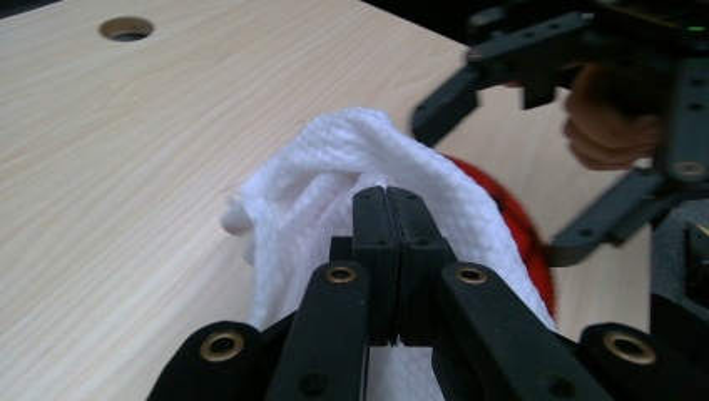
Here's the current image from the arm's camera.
Prompt: I want to know how far the spot at (445, 373) is from the camera.
Response: 2.9 in

Prompt: Would you say the spot at (622, 316) lies more than 20 in from where the camera is? Return a boolean.
Response: false

Prompt: Estimate the distance that separates the spot at (420, 111) and the spot at (341, 45).
Response: 11.0 in

Prompt: how far away is the spot at (388, 177) from the camera in this shot
Response: 4.5 in

Prompt: For this image, determine the depth of the spot at (420, 111).
Response: 6.5 in

Prompt: please estimate depth for the spot at (341, 45)
Response: 16.0 in

Prompt: Quick one: depth of the spot at (597, 34)?
Response: 6.0 in

